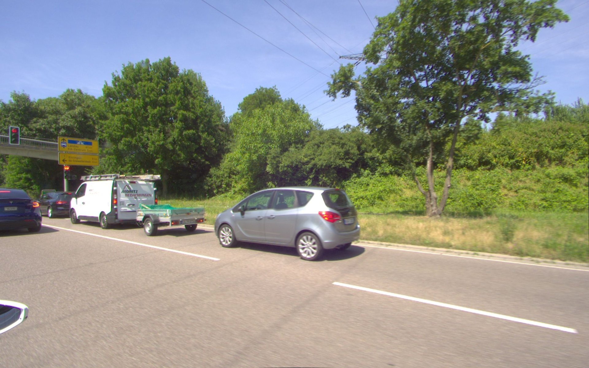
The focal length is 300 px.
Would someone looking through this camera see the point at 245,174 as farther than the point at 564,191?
Yes

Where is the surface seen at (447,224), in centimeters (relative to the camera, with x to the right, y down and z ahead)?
(458, 102, 906)

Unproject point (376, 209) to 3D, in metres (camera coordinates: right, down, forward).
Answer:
(4.37, 1.04, 16.10)

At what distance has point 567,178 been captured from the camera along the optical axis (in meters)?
15.2

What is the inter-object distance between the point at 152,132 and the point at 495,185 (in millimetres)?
30366

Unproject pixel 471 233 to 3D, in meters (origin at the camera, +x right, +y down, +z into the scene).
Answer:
(4.97, 1.19, 8.50)

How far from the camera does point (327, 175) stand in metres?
21.2

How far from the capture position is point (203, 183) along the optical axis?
32.8 meters

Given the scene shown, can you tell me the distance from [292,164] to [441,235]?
13.6 m

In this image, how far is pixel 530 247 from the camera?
280 inches

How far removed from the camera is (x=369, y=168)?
22200mm

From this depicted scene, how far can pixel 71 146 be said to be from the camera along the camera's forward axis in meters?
26.5

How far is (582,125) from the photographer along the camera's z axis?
1857cm

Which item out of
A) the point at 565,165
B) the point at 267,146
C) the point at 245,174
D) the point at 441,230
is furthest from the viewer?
the point at 245,174

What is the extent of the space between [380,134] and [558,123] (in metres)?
16.7

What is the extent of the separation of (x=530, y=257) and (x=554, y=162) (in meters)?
14.4

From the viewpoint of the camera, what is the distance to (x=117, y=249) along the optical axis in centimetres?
776

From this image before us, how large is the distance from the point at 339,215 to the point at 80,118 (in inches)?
1739

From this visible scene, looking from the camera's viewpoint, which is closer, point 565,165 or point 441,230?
point 441,230

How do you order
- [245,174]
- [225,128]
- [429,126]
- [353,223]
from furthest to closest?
[225,128] > [245,174] > [429,126] > [353,223]

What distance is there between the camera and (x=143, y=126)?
94.1 ft

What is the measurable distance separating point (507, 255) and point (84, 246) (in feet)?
35.1

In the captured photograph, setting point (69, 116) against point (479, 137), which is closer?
point (479, 137)
